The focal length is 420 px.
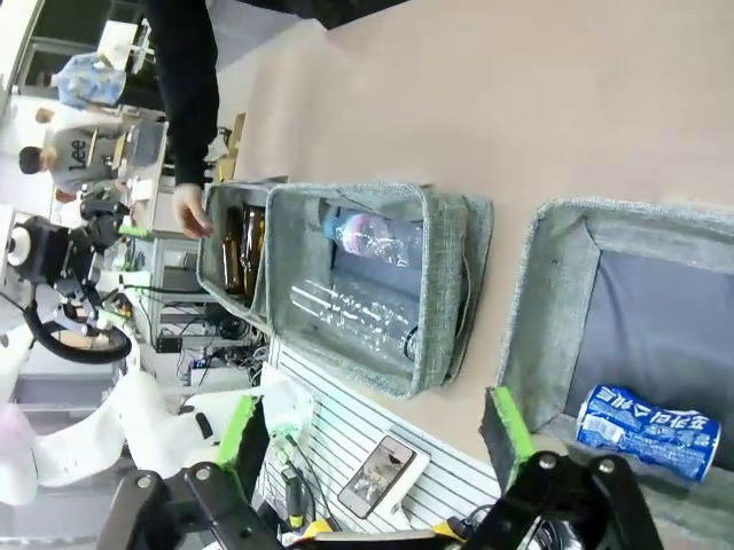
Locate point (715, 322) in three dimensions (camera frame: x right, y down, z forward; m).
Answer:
(0.288, 0.034, 0.254)

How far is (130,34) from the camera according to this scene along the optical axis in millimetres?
3387

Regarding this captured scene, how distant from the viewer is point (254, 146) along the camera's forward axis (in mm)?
867

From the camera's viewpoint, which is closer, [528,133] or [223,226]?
[528,133]

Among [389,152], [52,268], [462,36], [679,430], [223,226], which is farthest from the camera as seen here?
[223,226]

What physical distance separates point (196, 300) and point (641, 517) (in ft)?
8.19

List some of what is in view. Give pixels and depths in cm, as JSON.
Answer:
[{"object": "basket", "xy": [539, 288], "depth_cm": 35.2}, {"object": "blue can", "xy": [648, 430], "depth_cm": 25.7}]

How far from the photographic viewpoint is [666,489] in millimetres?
248

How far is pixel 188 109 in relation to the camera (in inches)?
26.02

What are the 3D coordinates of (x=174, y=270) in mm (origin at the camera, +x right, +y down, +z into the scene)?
(-1333, -74, 2648)

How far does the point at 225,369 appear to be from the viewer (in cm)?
245.2

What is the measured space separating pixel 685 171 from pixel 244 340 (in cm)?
239.5

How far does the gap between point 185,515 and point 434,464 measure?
0.63 m

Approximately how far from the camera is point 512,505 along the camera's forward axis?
80 mm

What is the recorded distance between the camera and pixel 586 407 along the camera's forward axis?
0.30 metres

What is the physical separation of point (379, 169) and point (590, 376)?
1.274 ft

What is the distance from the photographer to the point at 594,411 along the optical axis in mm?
290

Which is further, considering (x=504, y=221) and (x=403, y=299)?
(x=403, y=299)
